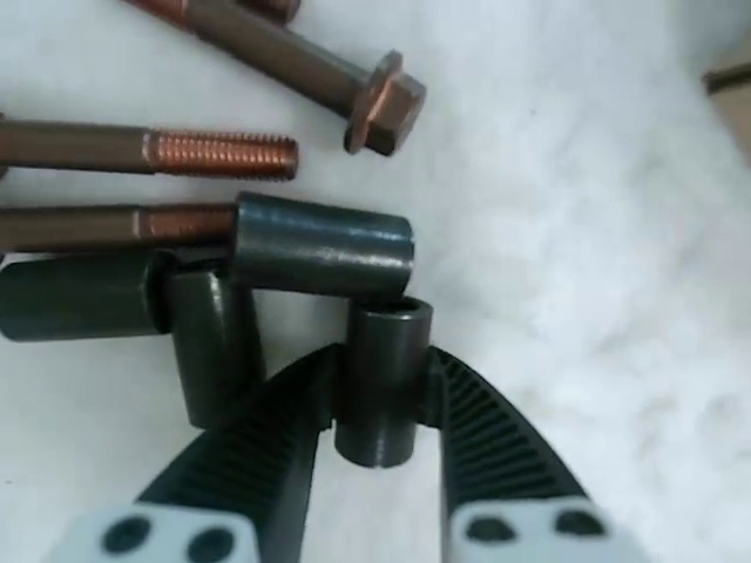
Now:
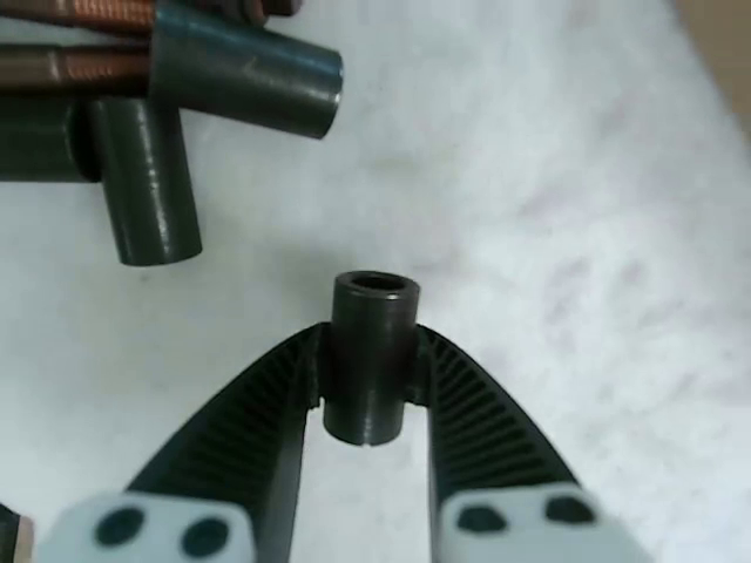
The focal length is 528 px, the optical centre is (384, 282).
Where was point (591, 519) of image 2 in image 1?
on the gripper
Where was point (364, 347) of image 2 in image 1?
moved
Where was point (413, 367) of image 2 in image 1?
moved
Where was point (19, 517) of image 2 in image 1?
out of view
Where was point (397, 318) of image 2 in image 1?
moved
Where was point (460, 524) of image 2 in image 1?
on the gripper
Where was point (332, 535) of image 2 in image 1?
out of view
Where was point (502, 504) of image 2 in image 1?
on the gripper
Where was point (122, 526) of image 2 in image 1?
on the gripper
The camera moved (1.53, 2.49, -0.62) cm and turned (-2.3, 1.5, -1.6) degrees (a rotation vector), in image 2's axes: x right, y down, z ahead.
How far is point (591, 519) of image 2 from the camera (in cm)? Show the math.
Match in image 1: it moves with the camera, so can't triangulate
Depth ≈ 7.8 cm
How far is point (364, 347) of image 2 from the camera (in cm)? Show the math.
Match in image 1: it moved, so can't triangulate
Depth ≈ 12.2 cm
